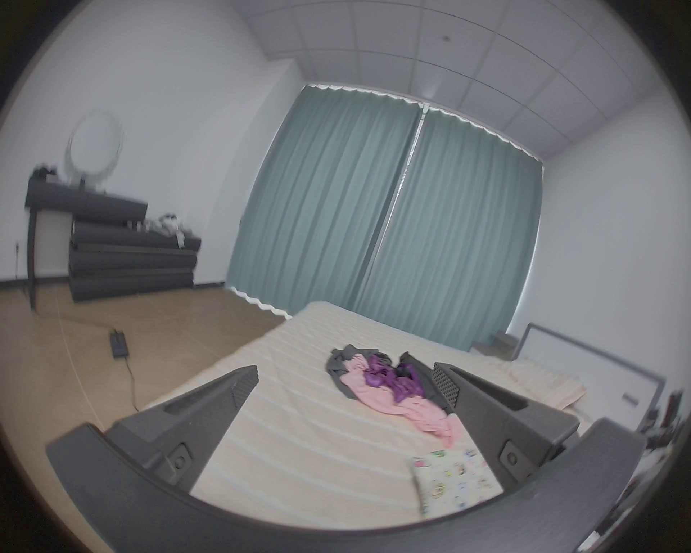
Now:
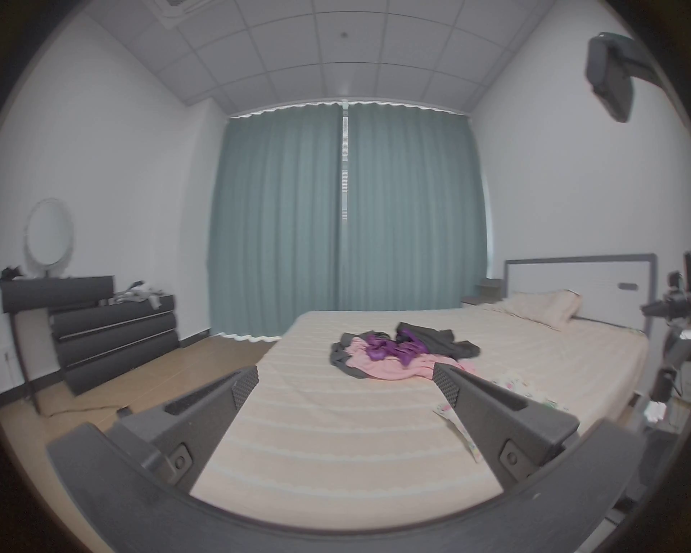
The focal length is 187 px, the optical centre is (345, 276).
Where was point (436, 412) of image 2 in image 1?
[407, 463]
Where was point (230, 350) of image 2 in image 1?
[236, 309]
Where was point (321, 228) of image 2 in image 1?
[362, 224]
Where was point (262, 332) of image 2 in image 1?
[271, 302]
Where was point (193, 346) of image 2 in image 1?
[203, 292]
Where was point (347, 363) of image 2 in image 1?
[341, 377]
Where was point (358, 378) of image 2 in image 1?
[347, 396]
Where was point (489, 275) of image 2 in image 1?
[508, 331]
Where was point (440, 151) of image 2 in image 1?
[505, 187]
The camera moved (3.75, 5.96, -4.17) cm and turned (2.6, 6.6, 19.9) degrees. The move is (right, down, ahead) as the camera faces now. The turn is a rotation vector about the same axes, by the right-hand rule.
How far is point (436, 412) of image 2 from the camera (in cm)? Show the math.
Match in image 1: (407, 463)
Lens distortion: too large to triangulate
Estimated depth ≈ 36.7 cm
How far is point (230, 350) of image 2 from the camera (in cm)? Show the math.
Match in image 1: (236, 309)
Lens distortion: too large to triangulate
Estimated depth ≈ 158.3 cm
